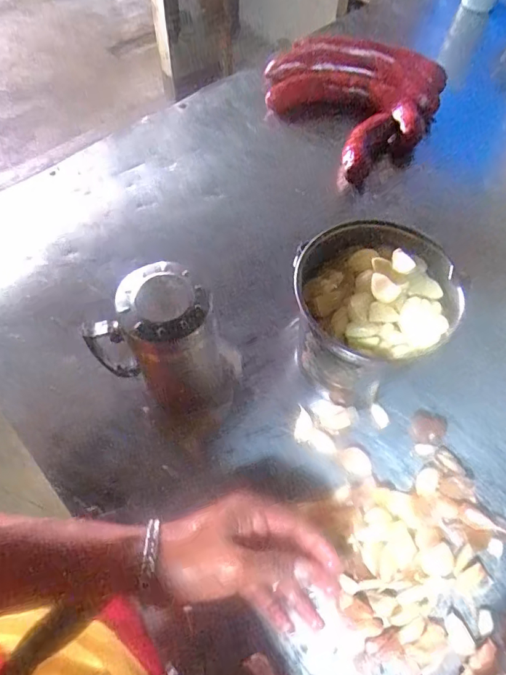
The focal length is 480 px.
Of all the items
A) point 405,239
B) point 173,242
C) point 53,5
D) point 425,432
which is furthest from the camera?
point 53,5

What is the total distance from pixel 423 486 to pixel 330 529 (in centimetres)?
9.2

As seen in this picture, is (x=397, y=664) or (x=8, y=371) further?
(x=8, y=371)

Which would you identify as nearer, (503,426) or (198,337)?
(198,337)

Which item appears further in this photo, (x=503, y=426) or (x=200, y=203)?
(x=200, y=203)

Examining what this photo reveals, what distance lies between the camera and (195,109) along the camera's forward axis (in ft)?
2.222

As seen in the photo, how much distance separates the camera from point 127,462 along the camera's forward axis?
0.458 m

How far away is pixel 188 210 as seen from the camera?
1.964 ft

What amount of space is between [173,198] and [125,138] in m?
0.129

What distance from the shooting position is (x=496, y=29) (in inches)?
31.52

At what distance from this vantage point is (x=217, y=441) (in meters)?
0.461

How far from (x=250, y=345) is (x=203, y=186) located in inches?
9.47

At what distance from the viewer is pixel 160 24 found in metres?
1.707

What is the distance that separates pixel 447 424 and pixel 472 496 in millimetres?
70

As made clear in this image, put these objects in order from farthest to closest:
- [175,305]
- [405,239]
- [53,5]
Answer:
[53,5]
[405,239]
[175,305]

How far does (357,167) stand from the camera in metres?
0.602

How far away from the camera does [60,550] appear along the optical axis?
1.040ft

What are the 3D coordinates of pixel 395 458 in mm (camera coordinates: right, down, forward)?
(134, 114, 447)

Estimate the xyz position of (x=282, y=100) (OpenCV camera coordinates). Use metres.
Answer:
(0.041, -0.332, 0.666)

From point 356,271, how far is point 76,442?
1.022ft

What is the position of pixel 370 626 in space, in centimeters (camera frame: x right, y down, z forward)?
(9.5, 23.2, 38.2)

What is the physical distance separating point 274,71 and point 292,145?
123 mm

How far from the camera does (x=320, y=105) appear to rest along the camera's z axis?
671 millimetres
